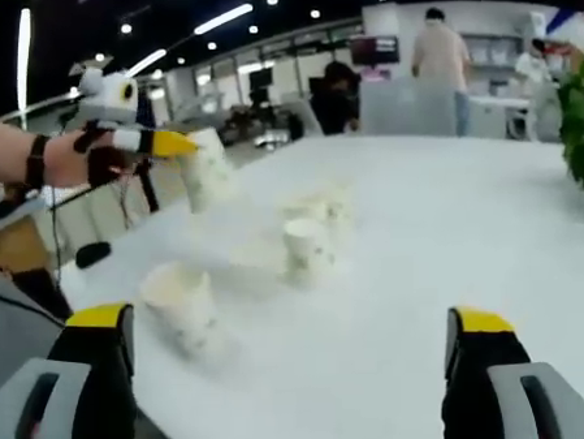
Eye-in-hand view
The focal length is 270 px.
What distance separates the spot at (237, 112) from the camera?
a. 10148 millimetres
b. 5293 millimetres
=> b
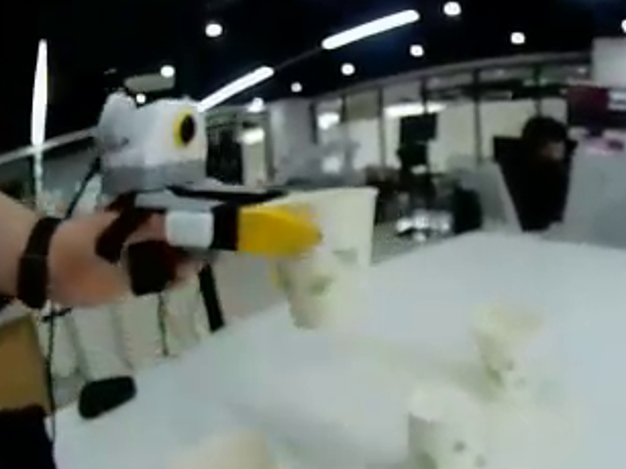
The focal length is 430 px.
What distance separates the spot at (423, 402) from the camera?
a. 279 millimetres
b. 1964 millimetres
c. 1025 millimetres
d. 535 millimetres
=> a
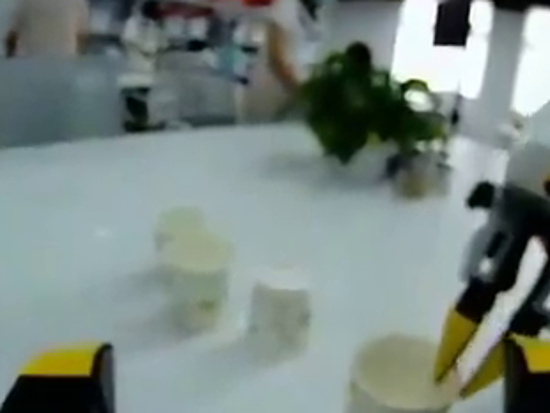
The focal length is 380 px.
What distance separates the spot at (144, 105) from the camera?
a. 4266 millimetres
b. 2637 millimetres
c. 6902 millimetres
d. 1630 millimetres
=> b
